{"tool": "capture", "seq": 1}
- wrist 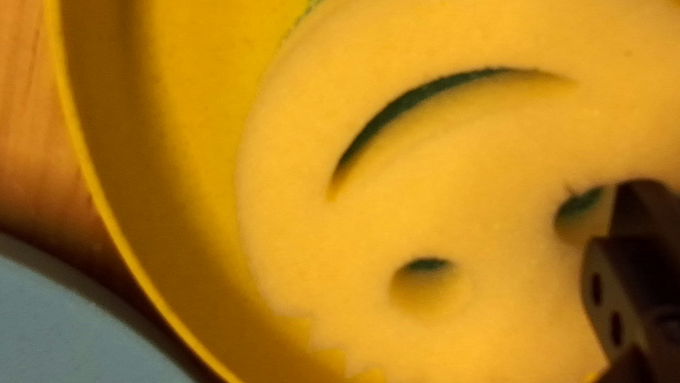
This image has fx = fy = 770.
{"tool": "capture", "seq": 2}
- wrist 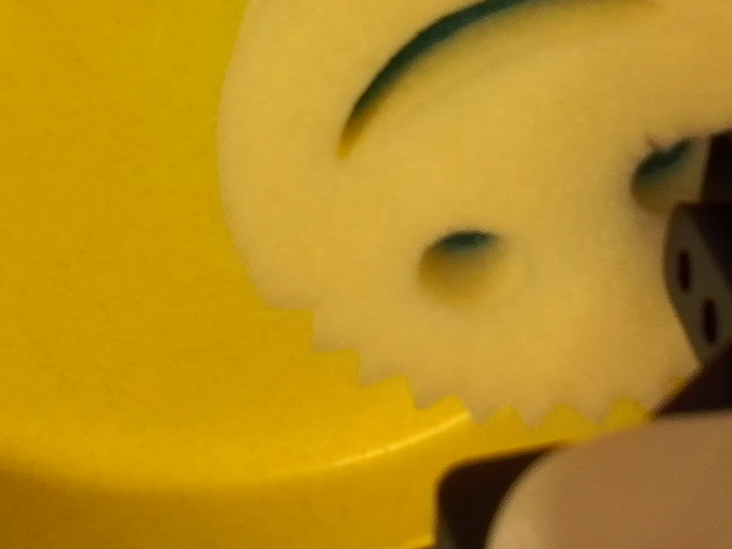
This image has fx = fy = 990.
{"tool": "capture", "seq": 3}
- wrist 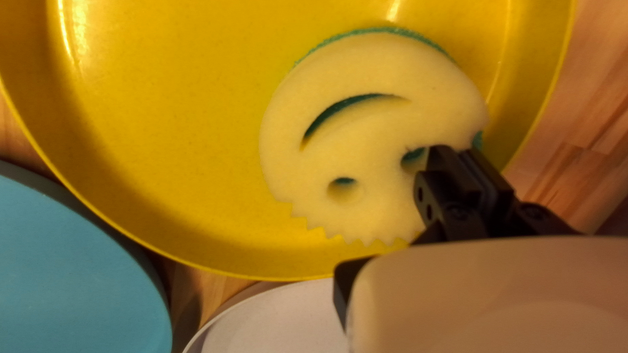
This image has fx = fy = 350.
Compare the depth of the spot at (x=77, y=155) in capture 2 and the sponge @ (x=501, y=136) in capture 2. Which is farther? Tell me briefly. Probably the spot at (x=77, y=155) in capture 2.
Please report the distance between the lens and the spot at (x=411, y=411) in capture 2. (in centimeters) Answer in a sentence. It's roughly 22.8 cm from the lens.
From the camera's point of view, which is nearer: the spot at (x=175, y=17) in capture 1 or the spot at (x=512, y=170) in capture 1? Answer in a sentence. The spot at (x=512, y=170) in capture 1 is the nearer one.
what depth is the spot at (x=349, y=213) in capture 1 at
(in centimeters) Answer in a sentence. It's about 15.3 cm away.
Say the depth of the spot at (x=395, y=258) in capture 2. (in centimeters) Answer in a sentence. The spot at (x=395, y=258) in capture 2 sits about 15.9 cm away.
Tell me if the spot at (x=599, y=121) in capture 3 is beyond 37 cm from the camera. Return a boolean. false
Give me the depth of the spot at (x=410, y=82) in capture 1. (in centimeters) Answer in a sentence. The spot at (x=410, y=82) in capture 1 sits about 14.2 cm away.
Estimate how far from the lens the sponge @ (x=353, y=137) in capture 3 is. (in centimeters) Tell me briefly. Around 14.7 cm.
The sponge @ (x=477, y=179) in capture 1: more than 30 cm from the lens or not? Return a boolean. false
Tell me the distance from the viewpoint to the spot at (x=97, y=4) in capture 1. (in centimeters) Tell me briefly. Estimated at 16.0 cm.
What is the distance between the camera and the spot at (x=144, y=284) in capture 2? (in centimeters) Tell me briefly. Roughly 20.7 cm from the viewpoint.
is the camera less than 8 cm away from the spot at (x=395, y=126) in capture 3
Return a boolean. false
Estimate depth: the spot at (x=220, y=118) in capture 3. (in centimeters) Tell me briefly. Somewhere near 18.5 cm.
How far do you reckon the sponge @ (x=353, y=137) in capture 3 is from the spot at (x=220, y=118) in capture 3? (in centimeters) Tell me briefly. Close to 7.8 cm.
